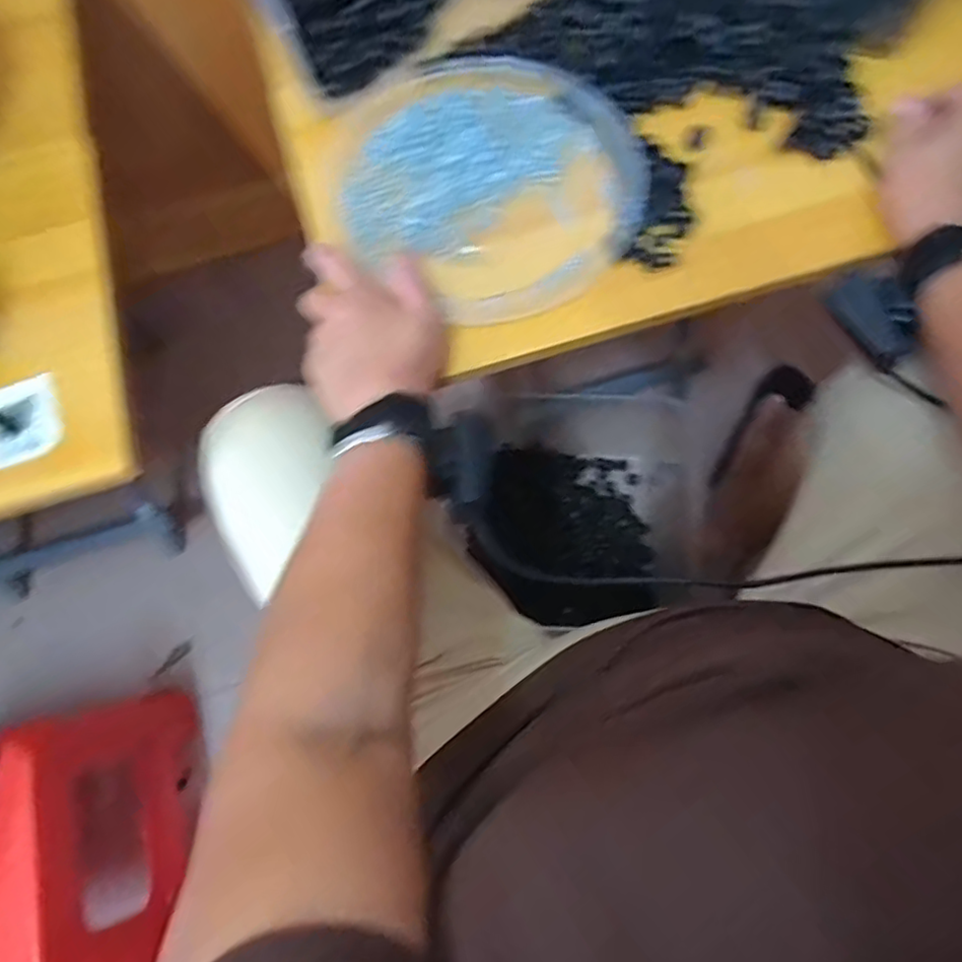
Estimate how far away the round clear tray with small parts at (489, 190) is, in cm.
49.3
